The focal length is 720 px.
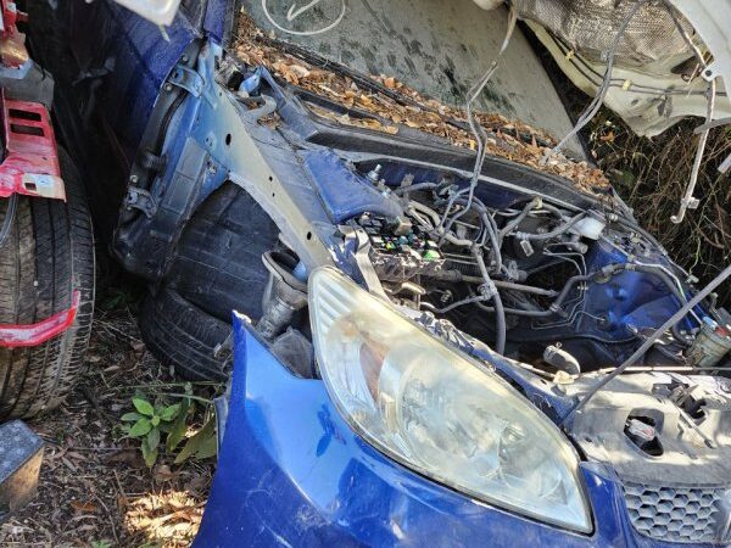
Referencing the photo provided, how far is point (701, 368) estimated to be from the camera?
2318mm

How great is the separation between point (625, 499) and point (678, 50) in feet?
6.47

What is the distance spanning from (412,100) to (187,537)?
174 centimetres

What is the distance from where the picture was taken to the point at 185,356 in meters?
2.70

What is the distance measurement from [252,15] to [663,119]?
216 centimetres

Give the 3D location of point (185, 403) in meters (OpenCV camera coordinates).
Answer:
(-0.64, 0.46, 2.58)

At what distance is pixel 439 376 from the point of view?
5.14 feet

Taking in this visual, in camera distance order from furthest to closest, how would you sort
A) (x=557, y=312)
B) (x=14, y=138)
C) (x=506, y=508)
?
(x=557, y=312) > (x=14, y=138) > (x=506, y=508)

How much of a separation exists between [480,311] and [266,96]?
1.07 meters

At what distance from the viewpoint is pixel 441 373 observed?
1567mm

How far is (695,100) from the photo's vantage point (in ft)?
10.4

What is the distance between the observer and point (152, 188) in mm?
2580

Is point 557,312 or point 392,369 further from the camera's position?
point 557,312

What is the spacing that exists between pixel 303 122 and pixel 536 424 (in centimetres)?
121

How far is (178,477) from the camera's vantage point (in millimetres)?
2502

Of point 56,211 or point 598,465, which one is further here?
point 56,211

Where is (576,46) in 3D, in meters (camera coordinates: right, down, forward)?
(0.92, -0.99, 3.14)

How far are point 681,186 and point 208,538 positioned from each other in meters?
5.01

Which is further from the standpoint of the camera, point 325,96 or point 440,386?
point 325,96

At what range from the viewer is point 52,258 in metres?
2.35

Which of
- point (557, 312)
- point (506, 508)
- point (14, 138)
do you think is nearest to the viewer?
point (506, 508)

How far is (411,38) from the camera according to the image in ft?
9.71

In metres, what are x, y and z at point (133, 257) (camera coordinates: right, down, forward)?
(-0.85, -0.06, 2.64)
